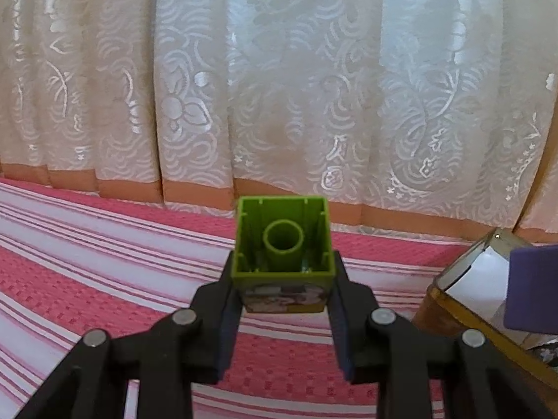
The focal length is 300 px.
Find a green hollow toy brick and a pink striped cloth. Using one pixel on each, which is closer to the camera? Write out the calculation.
Green hollow toy brick: at (282, 263), depth ≈ 9.6 cm
Pink striped cloth: at (93, 261), depth ≈ 24.3 cm
Compare the depths: 9.6 < 24.3
Closer: green hollow toy brick
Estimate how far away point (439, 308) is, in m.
0.196
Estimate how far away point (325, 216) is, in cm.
10.0
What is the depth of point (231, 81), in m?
0.332
